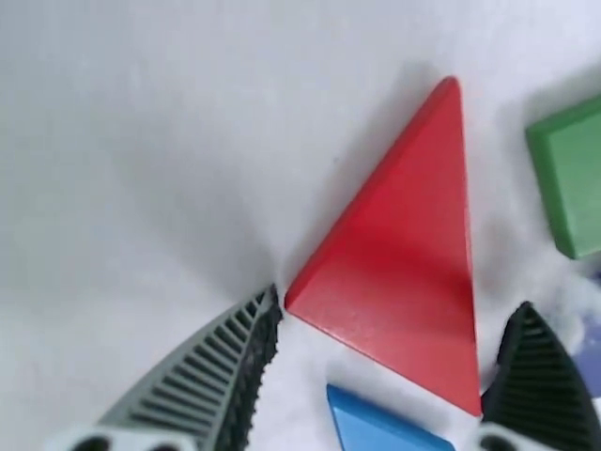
Now determine: the surface at 149,398 or the red triangle at 399,272, which is farther from the camera?
(A) the surface at 149,398 (B) the red triangle at 399,272
-> (B) the red triangle at 399,272
Now determine: the surface at 462,434 or the green square at 573,183, which is farther from the camera?
(A) the surface at 462,434 (B) the green square at 573,183
-> (A) the surface at 462,434
Now determine: the surface at 271,385 or the surface at 552,74, which is farther from the camera?
(A) the surface at 552,74 (B) the surface at 271,385
-> (B) the surface at 271,385
How far does the camera sit from the surface at 528,367?
(A) 142 mm (B) 92 mm
-> (B) 92 mm
